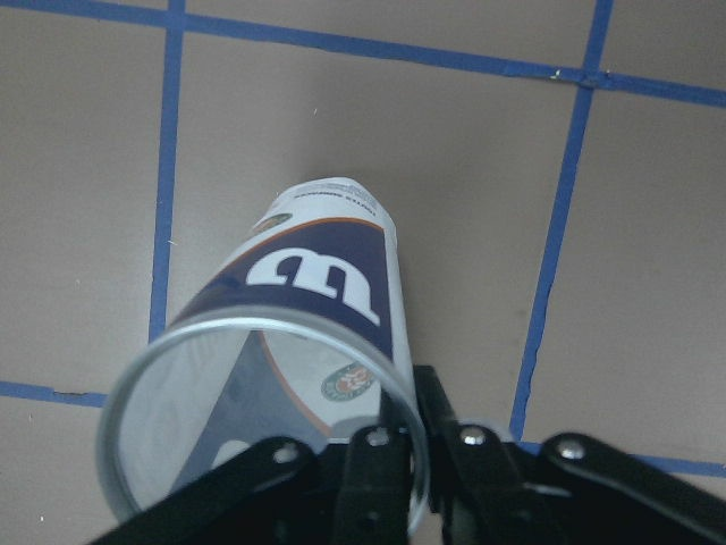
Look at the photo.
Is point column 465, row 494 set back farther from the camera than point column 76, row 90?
No

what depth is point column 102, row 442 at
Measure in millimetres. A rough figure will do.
138 millimeters

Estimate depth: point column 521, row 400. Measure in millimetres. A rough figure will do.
349 millimeters

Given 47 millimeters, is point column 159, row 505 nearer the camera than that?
No

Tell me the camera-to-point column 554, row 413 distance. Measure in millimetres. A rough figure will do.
351 millimeters

